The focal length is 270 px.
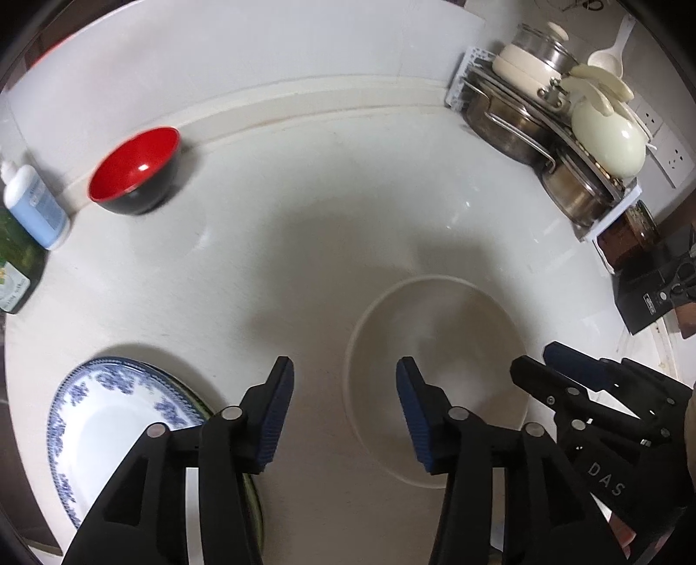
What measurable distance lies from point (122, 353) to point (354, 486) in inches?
8.73

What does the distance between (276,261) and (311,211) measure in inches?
2.61

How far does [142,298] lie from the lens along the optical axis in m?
0.195

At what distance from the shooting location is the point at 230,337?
19.5 cm

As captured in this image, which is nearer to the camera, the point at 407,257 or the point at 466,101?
the point at 407,257

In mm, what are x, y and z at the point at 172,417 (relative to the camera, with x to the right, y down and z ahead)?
(-118, 84, 143)

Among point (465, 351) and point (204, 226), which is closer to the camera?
point (465, 351)

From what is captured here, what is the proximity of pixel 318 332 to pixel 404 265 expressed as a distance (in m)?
0.102

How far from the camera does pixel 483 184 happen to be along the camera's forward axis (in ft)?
1.071

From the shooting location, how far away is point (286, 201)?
25.9 cm

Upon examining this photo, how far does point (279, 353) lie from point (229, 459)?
0.141 metres

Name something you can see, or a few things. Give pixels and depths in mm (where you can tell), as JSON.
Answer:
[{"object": "red bowl", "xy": [134, 170], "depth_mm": 220}, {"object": "cream bowl", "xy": [435, 382]}]

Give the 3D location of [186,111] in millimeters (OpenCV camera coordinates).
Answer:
(-205, -238, 240)

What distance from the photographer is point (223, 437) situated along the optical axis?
0.207ft

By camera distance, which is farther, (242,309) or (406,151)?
(406,151)

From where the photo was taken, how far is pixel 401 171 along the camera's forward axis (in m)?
0.305

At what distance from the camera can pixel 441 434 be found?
0.070m

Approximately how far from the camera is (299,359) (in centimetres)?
19.6
